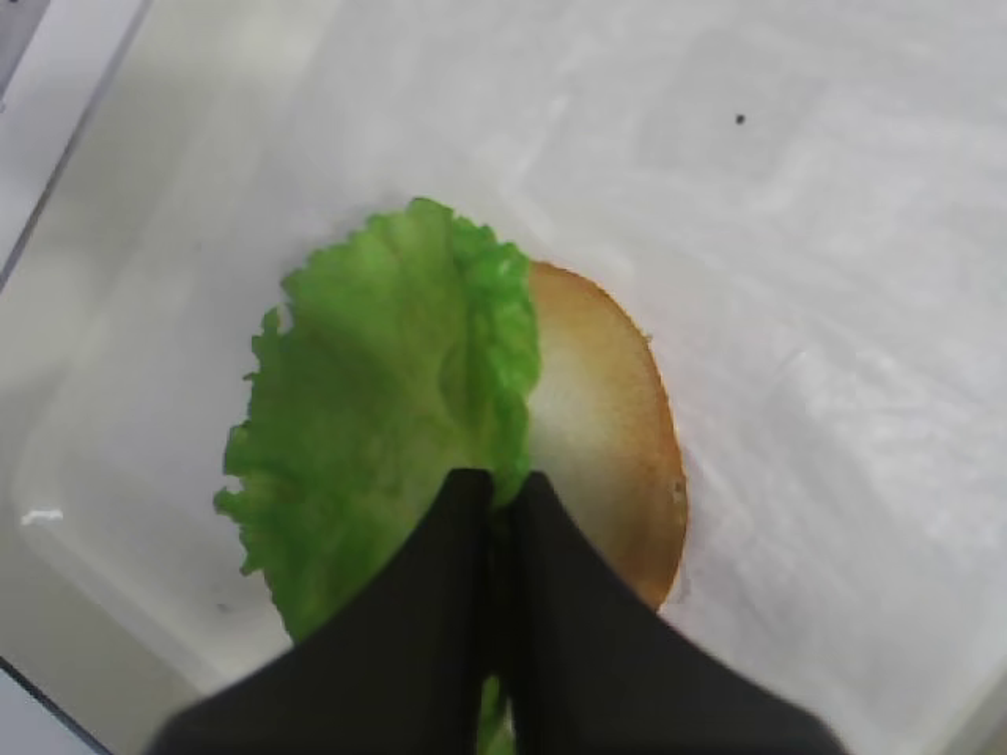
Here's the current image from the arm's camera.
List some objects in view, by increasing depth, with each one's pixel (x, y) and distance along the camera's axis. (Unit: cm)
round bread bun: [601, 427]; 16.0 cm
white tray: [803, 208]; 16.7 cm

